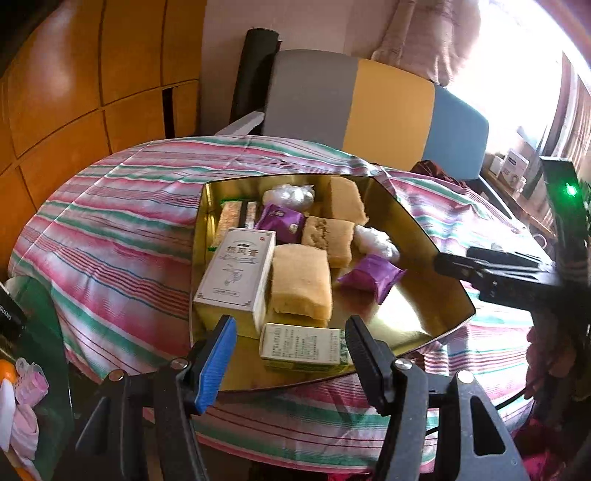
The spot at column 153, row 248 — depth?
263 mm.
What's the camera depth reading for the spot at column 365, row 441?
130 mm.
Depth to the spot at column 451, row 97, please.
734 mm.
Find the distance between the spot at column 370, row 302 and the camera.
241 mm.
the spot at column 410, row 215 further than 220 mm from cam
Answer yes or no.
Yes.
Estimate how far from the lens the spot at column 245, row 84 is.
899 mm.
